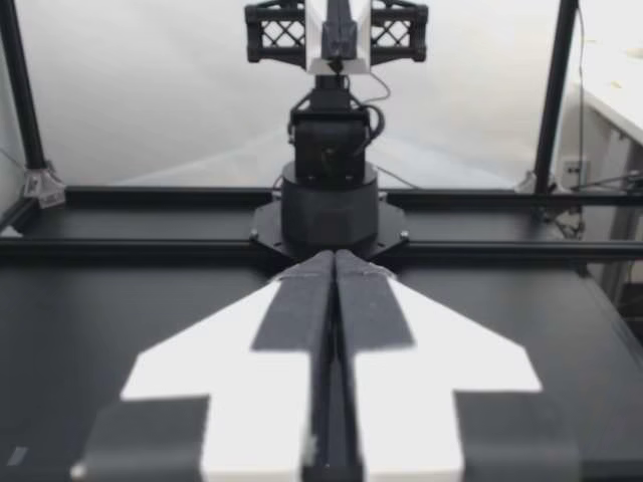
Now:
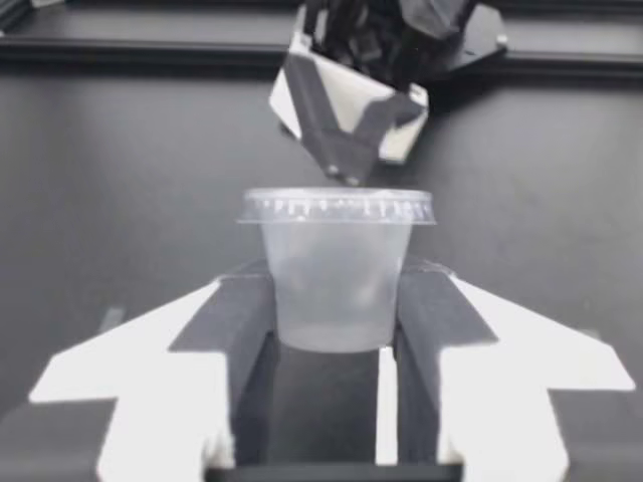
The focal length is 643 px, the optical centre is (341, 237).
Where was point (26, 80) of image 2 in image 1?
[41, 273]
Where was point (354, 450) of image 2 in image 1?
out of view
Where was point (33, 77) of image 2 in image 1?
[47, 270]
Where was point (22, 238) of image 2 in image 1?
[55, 400]
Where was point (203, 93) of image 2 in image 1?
[182, 280]
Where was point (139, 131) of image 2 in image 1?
[135, 312]
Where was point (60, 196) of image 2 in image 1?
[80, 366]
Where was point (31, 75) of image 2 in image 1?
[45, 269]
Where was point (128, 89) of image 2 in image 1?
[123, 279]
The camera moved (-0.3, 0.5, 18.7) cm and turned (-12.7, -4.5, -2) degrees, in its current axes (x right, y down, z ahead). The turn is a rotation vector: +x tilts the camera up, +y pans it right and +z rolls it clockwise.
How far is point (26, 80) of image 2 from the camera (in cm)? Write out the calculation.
Same point in image 1: (41, 273)
Lens distortion: small
Without the rotation = (41, 273) rotated by (12.7, 4.5, 2) degrees = (98, 121)
Parallax in x = 98 - 26 = 72 px
Pixels from centre = 98 - 341 = -243 px
Depth = (focal length × move right - pixels from centre × move ahead) / parallax = (643 × (-0.3) - (-243) × 18.7) / 72 = (-192.9 - (-4544.1)) / 72 = 4351.2 / 72 = 60.4 cm
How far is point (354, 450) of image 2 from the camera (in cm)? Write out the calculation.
Same point in image 1: out of view, so can't triangulate
Depth by eye ≈ 29.6 cm
